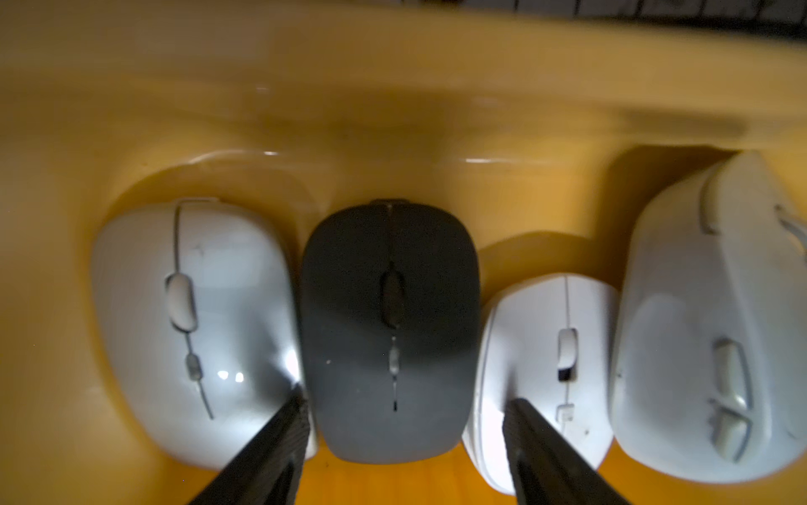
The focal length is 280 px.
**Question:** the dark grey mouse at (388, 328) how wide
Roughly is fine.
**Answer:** 5cm

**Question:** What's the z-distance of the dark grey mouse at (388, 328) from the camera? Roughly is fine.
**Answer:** 8cm

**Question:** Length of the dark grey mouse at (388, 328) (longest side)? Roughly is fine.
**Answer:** 9cm

